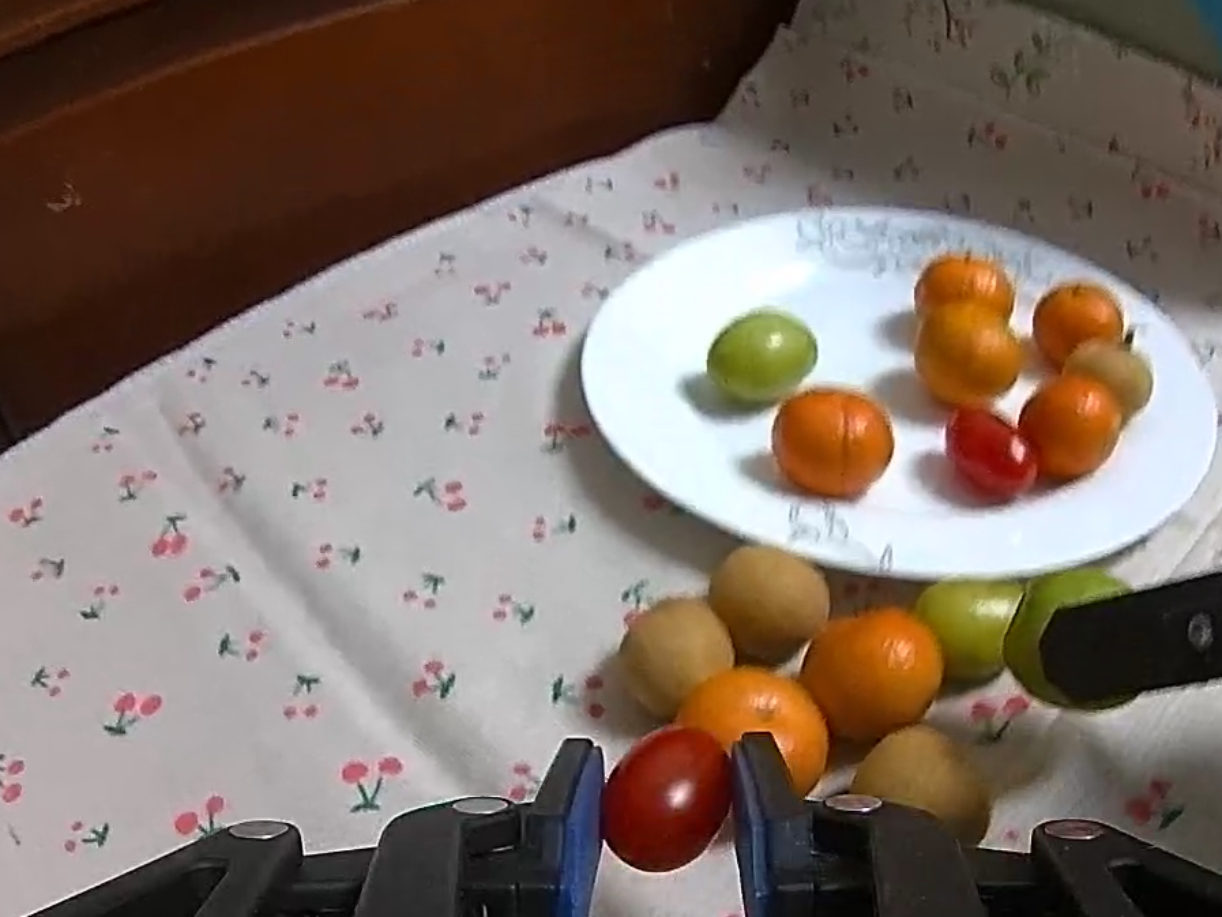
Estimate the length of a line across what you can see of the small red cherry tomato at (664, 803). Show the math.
Actual size ≈ 2.2 cm
Endpoints: (616, 856), (720, 744)
Size in pixels = √((720 - 616)² + (856 - 744)²) = 153 px
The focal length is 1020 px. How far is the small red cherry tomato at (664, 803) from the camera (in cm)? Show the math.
Distance = focal length · actual size / size in pixels = 1020 · 2.2 / 153 = 14.7 cm
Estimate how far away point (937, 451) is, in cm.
29.6
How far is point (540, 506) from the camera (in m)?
0.291
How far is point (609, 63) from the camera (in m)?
0.456
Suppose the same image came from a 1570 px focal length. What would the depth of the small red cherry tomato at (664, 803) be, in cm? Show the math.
Distance = focal length · actual size / size in pixels = 1570 · 2.2 / 153 = 22.6 cm
